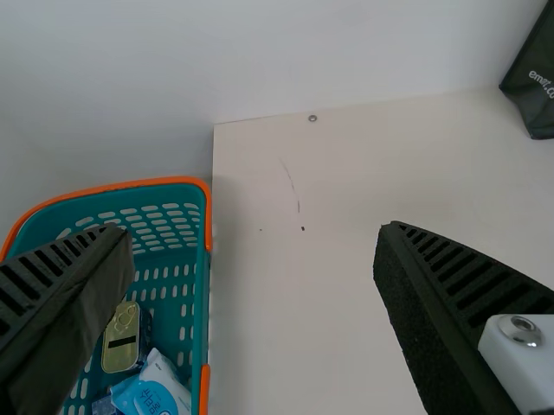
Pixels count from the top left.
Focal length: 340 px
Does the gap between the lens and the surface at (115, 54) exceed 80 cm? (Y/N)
N
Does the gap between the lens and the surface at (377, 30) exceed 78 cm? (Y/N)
N
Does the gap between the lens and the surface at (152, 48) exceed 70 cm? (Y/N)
N
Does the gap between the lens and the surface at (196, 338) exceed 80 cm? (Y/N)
N
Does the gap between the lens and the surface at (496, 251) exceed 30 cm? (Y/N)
Y
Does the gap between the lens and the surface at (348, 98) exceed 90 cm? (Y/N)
N
